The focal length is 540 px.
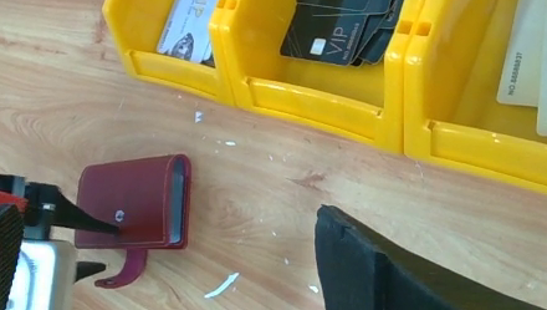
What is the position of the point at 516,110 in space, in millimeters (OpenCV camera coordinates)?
(129, -24, 311)

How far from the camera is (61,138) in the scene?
50.8 cm

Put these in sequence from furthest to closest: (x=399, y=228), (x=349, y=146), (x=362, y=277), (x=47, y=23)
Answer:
(x=47, y=23)
(x=349, y=146)
(x=399, y=228)
(x=362, y=277)

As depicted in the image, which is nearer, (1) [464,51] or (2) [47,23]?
(1) [464,51]

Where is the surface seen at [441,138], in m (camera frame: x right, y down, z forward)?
(0.085, -0.008, 0.292)

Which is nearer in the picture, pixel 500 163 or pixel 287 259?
pixel 500 163

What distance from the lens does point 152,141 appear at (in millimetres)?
449

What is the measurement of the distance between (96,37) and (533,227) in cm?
40.7

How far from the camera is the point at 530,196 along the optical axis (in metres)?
0.31

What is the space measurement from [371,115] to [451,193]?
0.217ft

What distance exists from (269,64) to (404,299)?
29.4cm

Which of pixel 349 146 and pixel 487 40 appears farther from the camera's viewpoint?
pixel 349 146

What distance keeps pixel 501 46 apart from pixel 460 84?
0.03 metres

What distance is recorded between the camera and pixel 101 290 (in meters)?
0.44

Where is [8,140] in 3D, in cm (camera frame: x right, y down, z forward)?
(-29.2, -1.6, 55.2)

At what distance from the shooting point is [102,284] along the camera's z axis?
41.4cm

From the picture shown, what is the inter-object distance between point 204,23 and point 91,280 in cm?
23.8

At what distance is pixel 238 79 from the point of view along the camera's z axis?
35.6 cm

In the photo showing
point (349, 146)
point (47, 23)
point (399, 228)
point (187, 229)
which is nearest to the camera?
point (399, 228)

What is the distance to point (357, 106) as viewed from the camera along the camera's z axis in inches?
12.56

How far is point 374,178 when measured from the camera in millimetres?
350

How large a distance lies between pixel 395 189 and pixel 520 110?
0.262 ft

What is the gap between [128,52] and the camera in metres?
0.42
